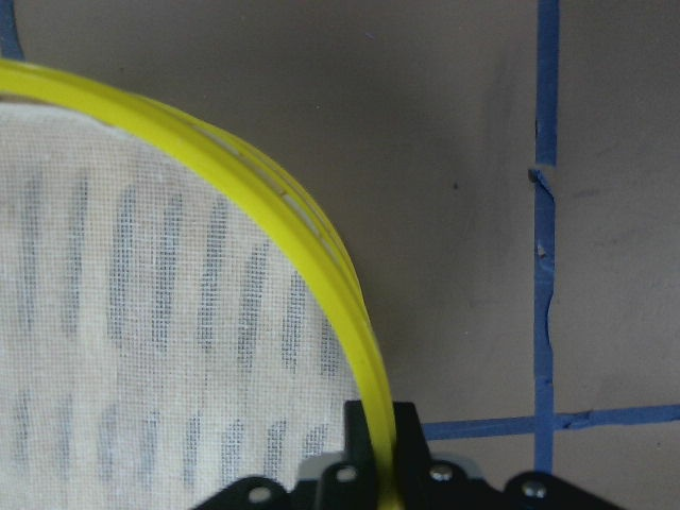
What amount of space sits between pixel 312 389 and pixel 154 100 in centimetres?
15.2

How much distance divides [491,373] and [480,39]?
16.2 cm

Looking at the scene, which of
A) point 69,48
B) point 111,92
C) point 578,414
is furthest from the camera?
point 578,414

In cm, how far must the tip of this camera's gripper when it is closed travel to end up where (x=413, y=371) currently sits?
9.5

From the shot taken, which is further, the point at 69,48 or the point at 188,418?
the point at 69,48

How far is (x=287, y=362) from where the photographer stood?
154 mm

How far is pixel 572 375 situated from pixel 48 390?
0.768 feet

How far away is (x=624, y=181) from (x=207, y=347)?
206mm

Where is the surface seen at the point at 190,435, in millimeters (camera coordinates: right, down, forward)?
(-48, 58, 158)

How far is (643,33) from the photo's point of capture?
22.4 cm

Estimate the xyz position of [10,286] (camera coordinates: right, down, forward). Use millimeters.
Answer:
(-100, 9, 148)

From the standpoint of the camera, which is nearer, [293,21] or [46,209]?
[46,209]

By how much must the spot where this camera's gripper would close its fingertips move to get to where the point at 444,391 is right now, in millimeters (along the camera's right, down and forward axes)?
(41, 13, 95)

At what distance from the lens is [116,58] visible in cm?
22.2

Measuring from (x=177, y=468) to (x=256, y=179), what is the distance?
4.27 inches

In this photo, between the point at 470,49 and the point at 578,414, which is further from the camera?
the point at 578,414

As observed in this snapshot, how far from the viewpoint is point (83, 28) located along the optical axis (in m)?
0.219

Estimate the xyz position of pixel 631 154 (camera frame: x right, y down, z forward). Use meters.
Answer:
(0.138, -0.048, 0.234)

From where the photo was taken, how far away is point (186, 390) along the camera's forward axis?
156 millimetres

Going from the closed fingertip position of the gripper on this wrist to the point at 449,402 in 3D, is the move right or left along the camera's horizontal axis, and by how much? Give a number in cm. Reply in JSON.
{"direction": "right", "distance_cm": 4.4}

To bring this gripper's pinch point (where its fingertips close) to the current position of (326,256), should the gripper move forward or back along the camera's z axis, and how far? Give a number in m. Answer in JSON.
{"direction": "back", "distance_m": 0.050}

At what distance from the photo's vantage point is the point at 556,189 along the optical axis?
237 mm

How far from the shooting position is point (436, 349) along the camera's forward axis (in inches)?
9.85

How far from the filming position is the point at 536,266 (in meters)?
0.244

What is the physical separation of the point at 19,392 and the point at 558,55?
251mm

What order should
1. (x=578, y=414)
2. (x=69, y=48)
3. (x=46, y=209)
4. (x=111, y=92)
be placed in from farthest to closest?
(x=578, y=414) → (x=69, y=48) → (x=46, y=209) → (x=111, y=92)

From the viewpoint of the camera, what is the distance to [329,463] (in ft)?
0.403
